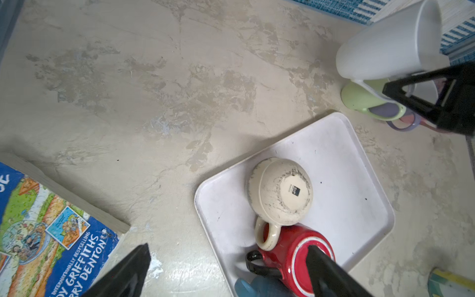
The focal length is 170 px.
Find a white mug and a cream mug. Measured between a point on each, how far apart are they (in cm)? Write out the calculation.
White mug: pixel (394, 48), depth ~ 21.8 cm
Cream mug: pixel (279, 191), depth ~ 23.1 cm
Offset in the image plane ~ 23.2 cm
Depth offset = 23.1 - 21.8 = 1.3 cm
Total distance = sqrt(offset in the image plane**2 + depth offset**2) = sqrt(23.2**2 + 1.3**2) = 23.2 cm
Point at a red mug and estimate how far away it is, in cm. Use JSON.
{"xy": [284, 260], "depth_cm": 22.6}
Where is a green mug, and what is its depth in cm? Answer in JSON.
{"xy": [358, 100], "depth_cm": 36.8}
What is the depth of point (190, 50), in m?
0.338
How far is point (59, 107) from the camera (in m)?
0.268
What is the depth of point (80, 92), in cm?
27.9
